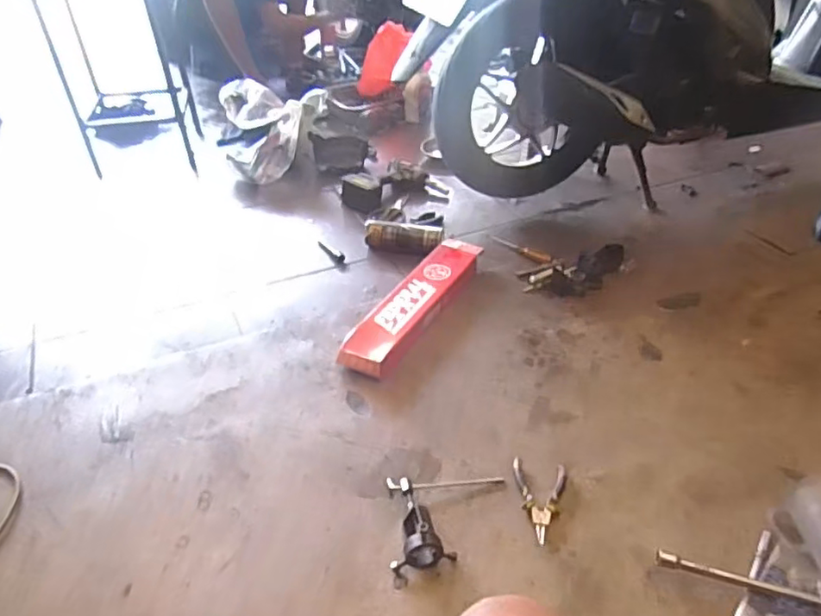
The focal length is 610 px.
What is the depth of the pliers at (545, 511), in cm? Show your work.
Edge pixels: (516, 456), (543, 546)
Physical span across the view ~ 14.4 cm
Span in pixels = sqrt((543 - 516)**2 + (546 - 456)**2) = 94 px
Distance = focal length * physical span / span in pixels = 610 * 14.4 / 94 = 93.4 cm
